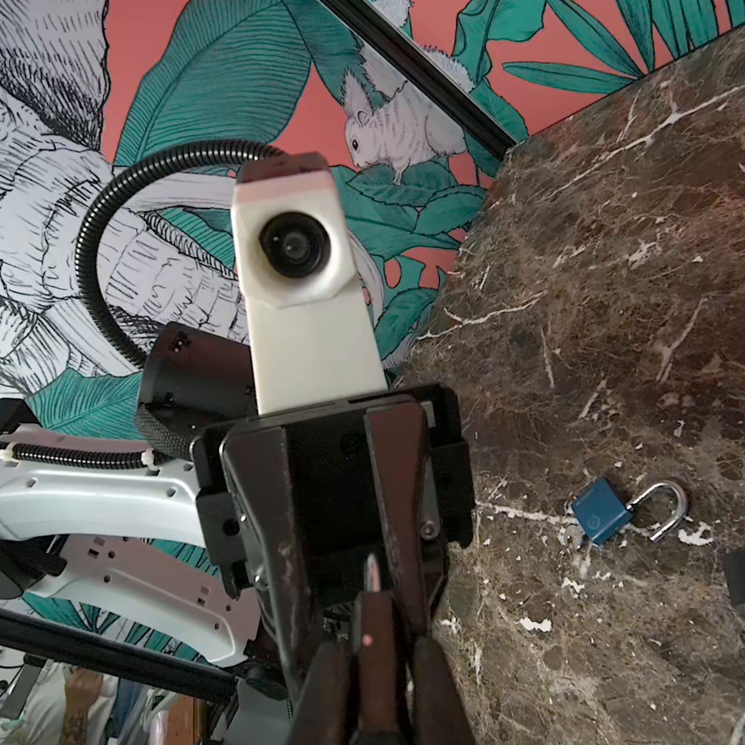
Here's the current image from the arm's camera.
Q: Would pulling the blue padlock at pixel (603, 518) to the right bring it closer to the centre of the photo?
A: no
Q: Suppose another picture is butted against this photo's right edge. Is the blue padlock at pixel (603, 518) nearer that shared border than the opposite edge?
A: yes
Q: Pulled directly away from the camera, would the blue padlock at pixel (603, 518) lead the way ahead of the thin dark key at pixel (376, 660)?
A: yes
